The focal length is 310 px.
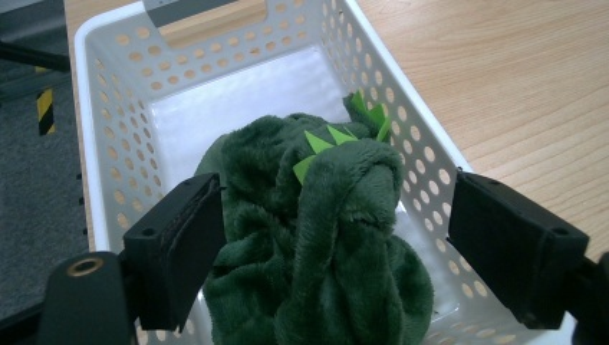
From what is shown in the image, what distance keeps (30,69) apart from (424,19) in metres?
1.361

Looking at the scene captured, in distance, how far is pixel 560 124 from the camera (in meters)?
0.232

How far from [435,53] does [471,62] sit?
30 mm

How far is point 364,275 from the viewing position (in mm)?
115

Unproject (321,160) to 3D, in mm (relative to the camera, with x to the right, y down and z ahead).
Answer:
(7, -5, 130)

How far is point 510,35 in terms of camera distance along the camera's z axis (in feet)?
0.879

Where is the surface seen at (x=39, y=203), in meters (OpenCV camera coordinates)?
(-0.768, 0.092, 0.897)

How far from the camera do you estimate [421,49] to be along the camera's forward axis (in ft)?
0.876

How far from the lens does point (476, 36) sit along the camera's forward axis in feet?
0.885

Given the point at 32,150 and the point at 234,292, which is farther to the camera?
the point at 32,150

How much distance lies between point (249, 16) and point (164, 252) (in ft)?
0.710

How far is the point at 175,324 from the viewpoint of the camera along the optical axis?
0.069m

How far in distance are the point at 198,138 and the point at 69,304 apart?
20.2cm

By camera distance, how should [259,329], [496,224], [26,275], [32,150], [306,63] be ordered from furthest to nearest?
[32,150]
[26,275]
[306,63]
[259,329]
[496,224]

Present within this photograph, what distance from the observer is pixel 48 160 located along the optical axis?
3.118 feet

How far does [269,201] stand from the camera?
0.519 feet

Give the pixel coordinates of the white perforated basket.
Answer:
[108,130]

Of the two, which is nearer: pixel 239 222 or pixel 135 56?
pixel 239 222
